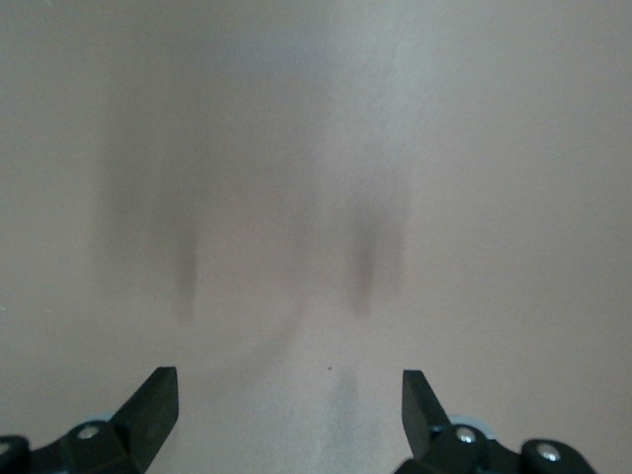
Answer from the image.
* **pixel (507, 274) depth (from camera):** 201mm
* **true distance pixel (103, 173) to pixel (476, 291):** 201mm
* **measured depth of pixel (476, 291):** 200mm
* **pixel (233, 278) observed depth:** 194mm
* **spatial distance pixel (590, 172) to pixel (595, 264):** 50mm
